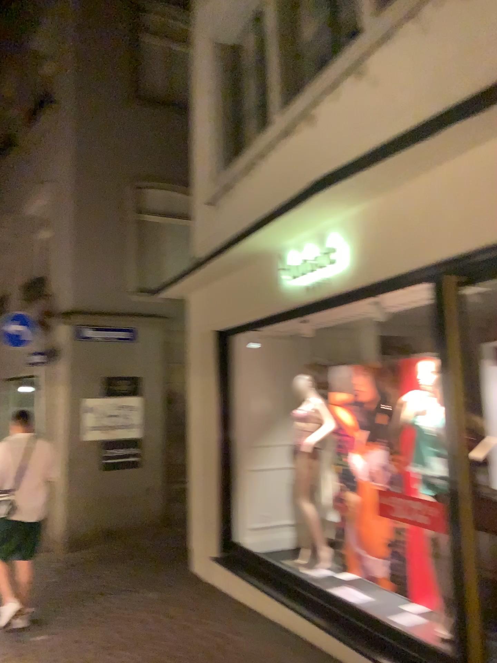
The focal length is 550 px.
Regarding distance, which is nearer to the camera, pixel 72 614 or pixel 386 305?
pixel 386 305

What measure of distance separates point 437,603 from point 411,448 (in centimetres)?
94

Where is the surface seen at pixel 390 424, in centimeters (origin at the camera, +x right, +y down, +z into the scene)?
(107, 75, 412)

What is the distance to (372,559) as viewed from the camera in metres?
4.41

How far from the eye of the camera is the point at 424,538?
3832mm

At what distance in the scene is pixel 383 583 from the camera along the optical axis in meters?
4.40

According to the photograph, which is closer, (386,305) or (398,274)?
(398,274)

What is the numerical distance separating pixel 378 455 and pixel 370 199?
2.13 meters

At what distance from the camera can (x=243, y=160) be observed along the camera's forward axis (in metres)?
4.99

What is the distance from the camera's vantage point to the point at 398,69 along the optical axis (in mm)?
3098

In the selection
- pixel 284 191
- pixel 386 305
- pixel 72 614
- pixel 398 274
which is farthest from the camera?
pixel 72 614

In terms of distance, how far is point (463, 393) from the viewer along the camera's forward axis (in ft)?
9.62

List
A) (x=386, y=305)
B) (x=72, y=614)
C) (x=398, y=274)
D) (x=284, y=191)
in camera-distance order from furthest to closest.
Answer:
(x=72, y=614) → (x=284, y=191) → (x=386, y=305) → (x=398, y=274)

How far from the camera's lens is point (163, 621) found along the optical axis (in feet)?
14.5

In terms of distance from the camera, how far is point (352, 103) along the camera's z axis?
348 cm

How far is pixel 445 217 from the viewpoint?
2764 millimetres

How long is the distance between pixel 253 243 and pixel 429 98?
1635 millimetres

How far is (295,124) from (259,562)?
11.8 feet

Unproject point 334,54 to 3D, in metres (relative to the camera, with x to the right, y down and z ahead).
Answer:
(0.65, -2.03, 4.14)

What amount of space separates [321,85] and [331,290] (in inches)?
56.0

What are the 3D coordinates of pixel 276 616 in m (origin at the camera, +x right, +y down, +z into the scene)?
(0.22, 2.19, 4.13)

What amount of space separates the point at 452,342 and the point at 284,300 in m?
1.55
